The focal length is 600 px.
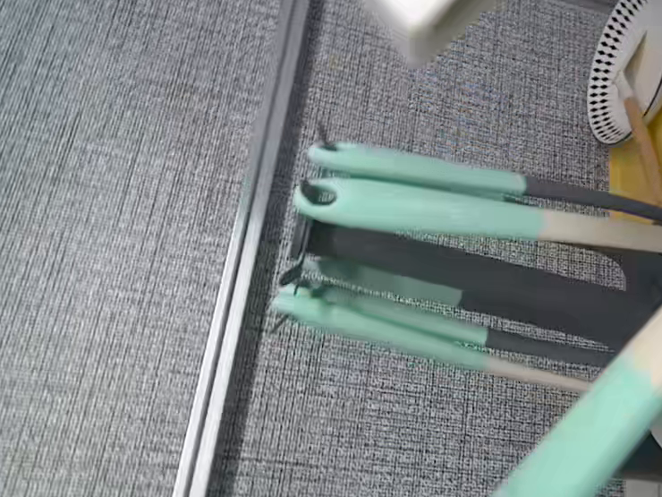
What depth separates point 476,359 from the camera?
0.288m

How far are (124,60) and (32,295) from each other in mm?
260

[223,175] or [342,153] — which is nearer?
[342,153]

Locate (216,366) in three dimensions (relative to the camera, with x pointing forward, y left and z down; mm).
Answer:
(640, 106, 108)

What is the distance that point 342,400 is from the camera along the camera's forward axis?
685 millimetres

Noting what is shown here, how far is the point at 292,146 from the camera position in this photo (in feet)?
2.397

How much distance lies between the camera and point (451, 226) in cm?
25.7

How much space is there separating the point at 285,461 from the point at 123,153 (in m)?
0.360

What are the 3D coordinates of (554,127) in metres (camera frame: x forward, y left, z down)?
(0.760, -0.304, -0.152)

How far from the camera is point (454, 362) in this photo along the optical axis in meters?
0.284

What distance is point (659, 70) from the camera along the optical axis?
2.025 feet

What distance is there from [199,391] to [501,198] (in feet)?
1.436

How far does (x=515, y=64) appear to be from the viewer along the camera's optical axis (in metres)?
0.777

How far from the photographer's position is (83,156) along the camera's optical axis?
706mm

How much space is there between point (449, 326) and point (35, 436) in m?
0.500

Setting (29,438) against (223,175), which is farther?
(223,175)
